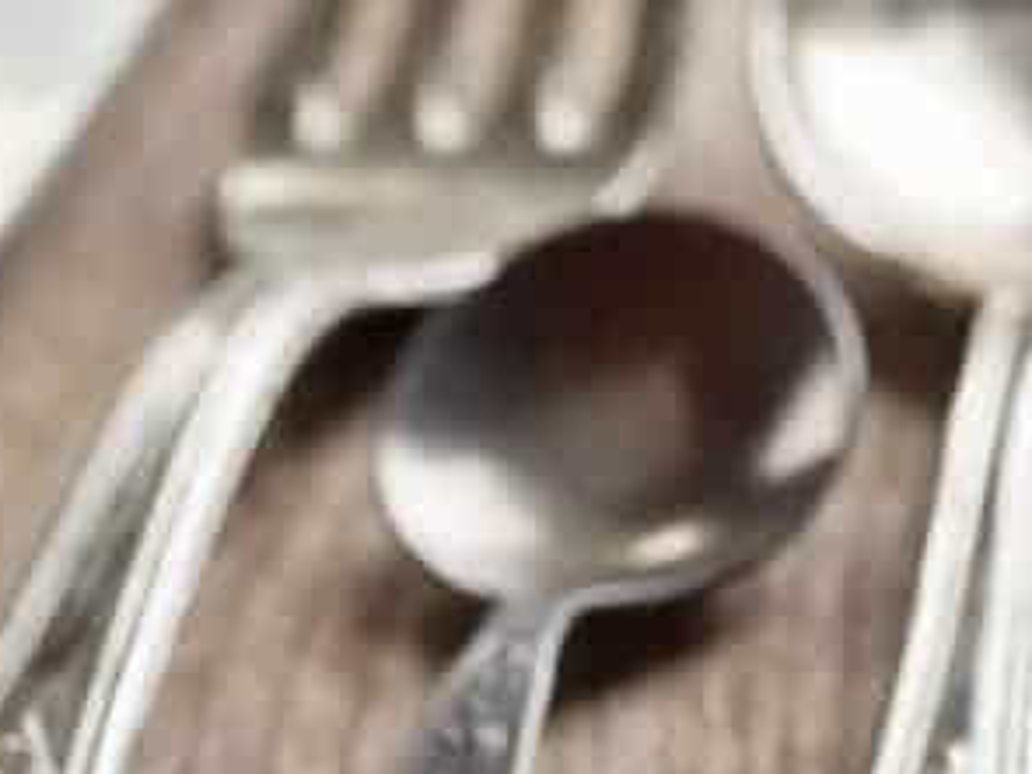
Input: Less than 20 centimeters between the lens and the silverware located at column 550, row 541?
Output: Nope
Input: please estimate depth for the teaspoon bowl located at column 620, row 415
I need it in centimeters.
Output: Looks like 28.2 centimeters.
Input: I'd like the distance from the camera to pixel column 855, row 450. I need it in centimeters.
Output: About 29.0 centimeters from the camera.
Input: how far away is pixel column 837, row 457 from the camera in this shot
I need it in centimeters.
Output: Roughly 28.3 centimeters from the viewpoint.
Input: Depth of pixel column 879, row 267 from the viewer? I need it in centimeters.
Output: Its depth is about 30.2 centimeters.
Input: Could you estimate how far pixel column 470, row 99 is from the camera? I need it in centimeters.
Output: About 31.2 centimeters.
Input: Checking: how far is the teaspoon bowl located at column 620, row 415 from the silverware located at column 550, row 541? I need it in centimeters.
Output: Estimated: 0.9 centimeters.
